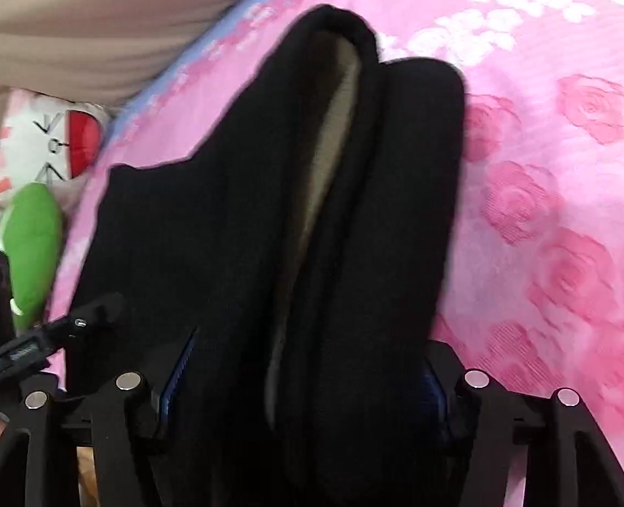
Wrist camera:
The green toy @ [31, 240] and point [299, 305]: which of them is farther from the lens?
Answer:
The green toy @ [31, 240]
Point [75, 207] and point [425, 181]: which of them is farther from the lens?
Answer:
Point [75, 207]
Point [564, 245] and point [471, 215]: which of them is farther from the lens?
Answer:
Point [471, 215]
